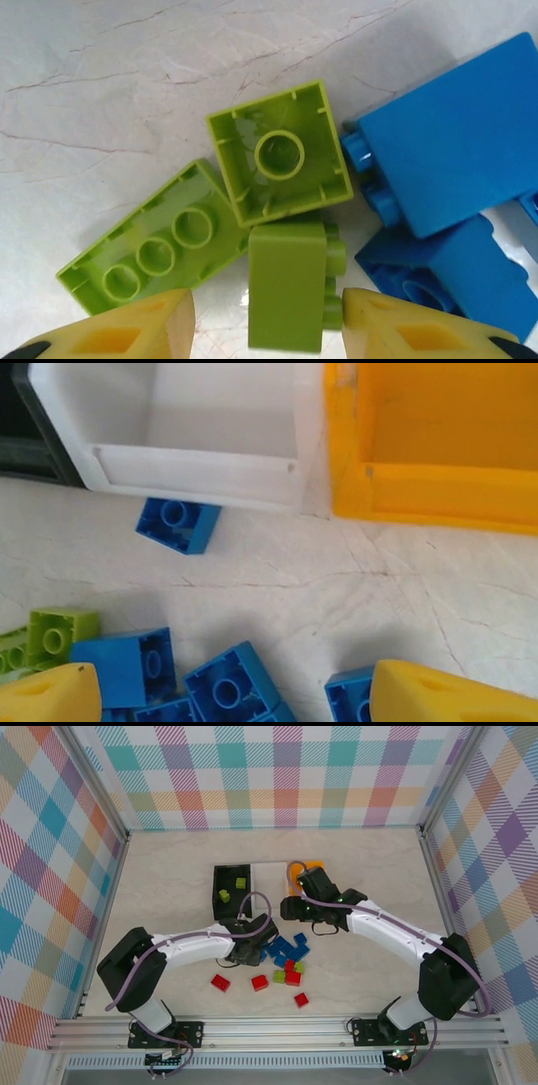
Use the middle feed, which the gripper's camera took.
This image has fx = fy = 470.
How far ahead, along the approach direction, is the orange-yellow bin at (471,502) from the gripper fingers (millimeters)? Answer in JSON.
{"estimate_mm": 81}

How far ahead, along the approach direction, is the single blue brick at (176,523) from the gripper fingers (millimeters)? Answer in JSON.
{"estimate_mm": 133}

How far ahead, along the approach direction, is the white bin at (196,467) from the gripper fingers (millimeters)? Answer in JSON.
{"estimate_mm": 119}

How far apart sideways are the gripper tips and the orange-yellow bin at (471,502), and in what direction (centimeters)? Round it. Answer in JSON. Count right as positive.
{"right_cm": 8}

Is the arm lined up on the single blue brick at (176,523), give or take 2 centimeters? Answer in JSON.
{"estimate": false}

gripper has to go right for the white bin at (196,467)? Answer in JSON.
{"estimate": false}

